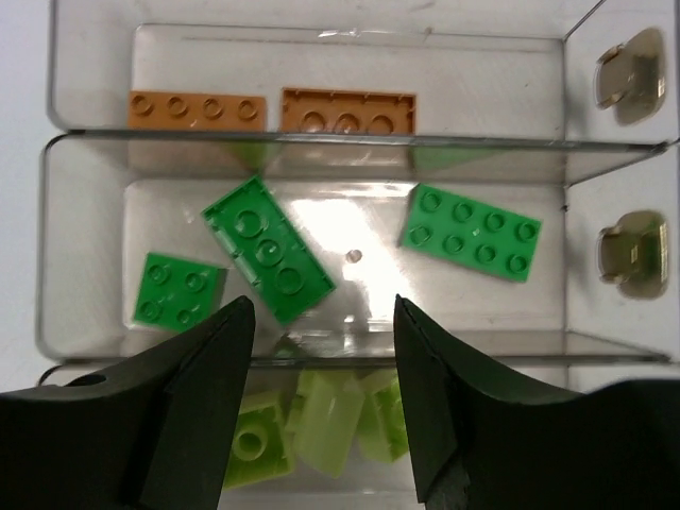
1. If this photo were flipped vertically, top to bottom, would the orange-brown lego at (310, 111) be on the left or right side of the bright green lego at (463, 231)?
left
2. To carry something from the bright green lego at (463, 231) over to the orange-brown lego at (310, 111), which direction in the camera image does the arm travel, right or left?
left
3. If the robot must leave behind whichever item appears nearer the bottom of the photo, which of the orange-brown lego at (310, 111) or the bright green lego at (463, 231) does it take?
the orange-brown lego
